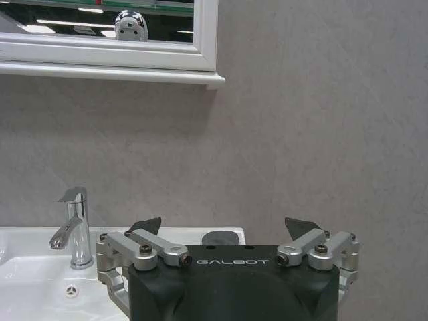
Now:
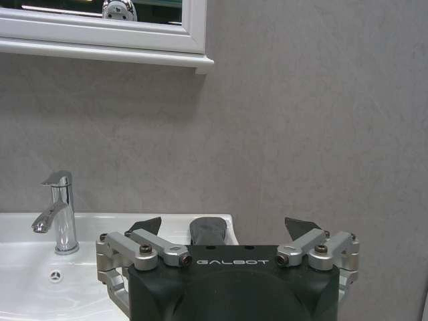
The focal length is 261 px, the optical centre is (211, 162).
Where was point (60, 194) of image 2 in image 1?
[76, 209]
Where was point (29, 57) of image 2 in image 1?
[46, 77]
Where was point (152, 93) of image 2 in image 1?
[163, 109]
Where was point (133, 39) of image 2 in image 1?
[145, 59]
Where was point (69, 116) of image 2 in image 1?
[84, 132]
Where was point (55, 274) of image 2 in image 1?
[71, 289]
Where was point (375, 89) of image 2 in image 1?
[387, 100]
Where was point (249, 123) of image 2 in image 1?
[259, 136]
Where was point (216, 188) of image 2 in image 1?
[227, 201]
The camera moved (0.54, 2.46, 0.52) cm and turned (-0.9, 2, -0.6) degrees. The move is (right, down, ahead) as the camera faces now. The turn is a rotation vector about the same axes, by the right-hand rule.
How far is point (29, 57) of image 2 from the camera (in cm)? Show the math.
In image 1: (46, 77)
Lens distortion: small
Corrected for the turn = (46, 77) rotated by (0.9, -2, 0.6) degrees = (33, 69)
Disparity in y = 69 - 57 = 12 px
Pixels from centre = 69 - 162 = -93 px
Depth = (focal length * move down - pixels from centre * move ahead) / disparity = (261 * 2.46 - (-93) * 0.52) / 12 = (642.06 - (-48.36)) / 12 = 690.42 / 12 = 57.5 cm
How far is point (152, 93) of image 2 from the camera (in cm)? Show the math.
In image 1: (163, 109)
Lens distortion: small
Corrected for the turn = (163, 109) rotated by (0.9, -2, 0.6) degrees = (154, 104)
Disparity in y = 104 - 93 = 11 px
Pixels from centre = 104 - 162 = -58 px
Depth = (focal length * move down - pixels from centre * move ahead) / disparity = (261 * 2.46 - (-58) * 0.52) / 11 = (642.06 - (-30.16)) / 11 = 672.22 / 11 = 61.1 cm
